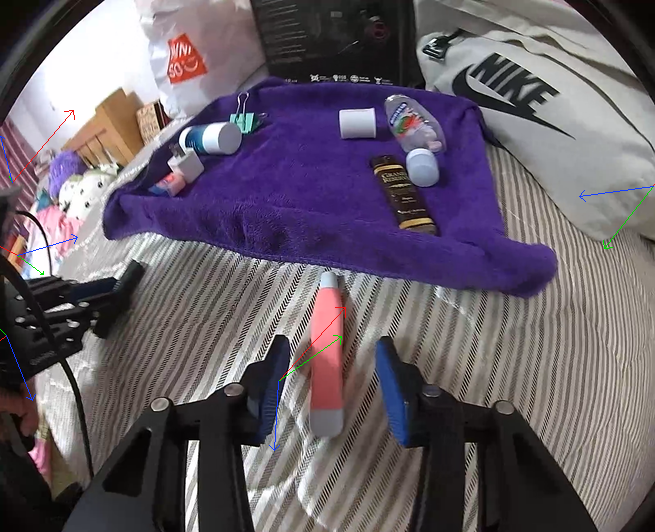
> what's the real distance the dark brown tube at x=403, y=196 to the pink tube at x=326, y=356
110mm.
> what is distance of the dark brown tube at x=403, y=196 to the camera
155mm.
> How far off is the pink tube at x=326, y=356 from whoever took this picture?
119mm.
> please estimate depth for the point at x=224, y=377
128mm.
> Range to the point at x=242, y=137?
242mm.
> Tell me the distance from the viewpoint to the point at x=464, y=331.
124mm.
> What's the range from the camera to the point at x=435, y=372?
117mm.
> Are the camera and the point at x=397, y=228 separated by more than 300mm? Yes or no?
No.
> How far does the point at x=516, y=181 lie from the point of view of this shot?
173mm.
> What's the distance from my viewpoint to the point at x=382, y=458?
99mm.
